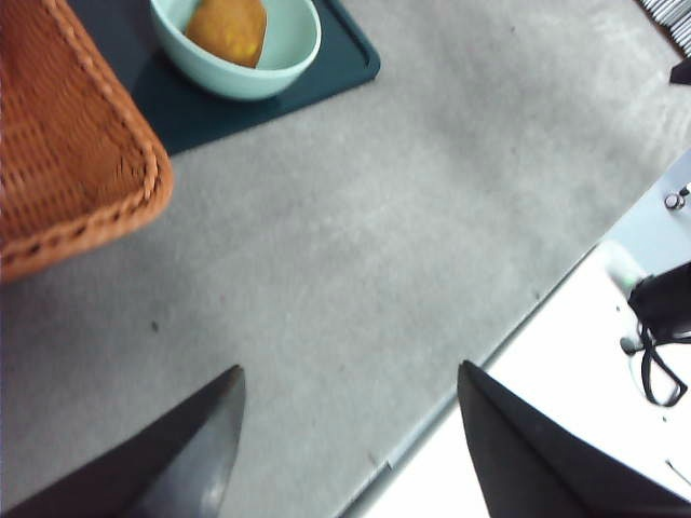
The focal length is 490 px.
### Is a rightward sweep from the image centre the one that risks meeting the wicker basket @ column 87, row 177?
no

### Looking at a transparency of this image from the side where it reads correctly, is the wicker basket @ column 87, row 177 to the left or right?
left

